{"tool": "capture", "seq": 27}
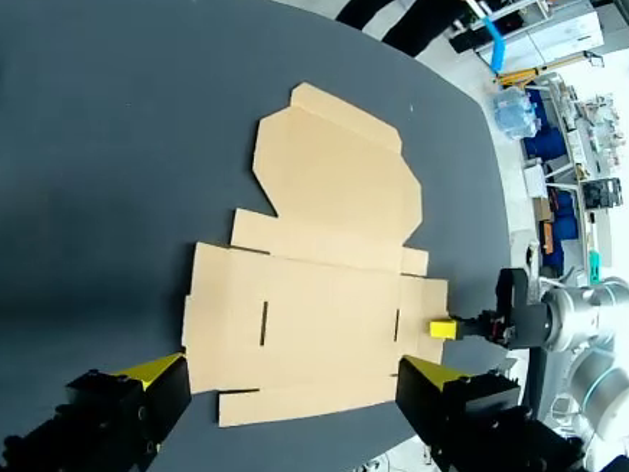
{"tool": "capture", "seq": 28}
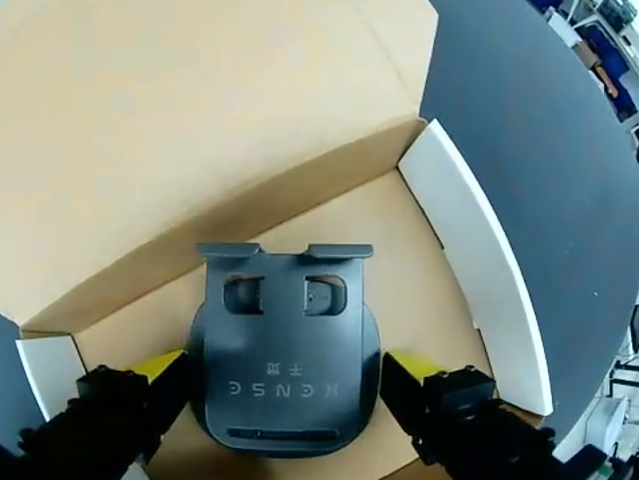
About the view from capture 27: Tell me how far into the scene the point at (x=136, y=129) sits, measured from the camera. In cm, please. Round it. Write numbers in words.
twenty-four centimetres
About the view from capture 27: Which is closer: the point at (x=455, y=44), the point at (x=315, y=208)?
the point at (x=315, y=208)
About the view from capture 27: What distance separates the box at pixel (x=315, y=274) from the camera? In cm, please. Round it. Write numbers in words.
thirty-three centimetres
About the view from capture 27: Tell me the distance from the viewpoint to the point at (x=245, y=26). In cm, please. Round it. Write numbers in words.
thirty-two centimetres
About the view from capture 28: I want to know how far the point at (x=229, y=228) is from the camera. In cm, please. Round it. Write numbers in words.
ten centimetres
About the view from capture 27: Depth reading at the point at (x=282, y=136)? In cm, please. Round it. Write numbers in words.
thirty-two centimetres
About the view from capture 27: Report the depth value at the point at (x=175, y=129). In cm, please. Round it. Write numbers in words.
twenty-six centimetres
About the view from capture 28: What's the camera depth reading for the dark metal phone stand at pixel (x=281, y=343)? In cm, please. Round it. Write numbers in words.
nine centimetres
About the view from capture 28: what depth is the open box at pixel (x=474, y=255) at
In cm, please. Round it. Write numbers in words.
ten centimetres
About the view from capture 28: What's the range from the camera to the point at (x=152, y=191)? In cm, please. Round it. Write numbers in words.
seven centimetres
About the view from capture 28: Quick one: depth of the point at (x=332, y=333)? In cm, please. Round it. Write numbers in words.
nine centimetres
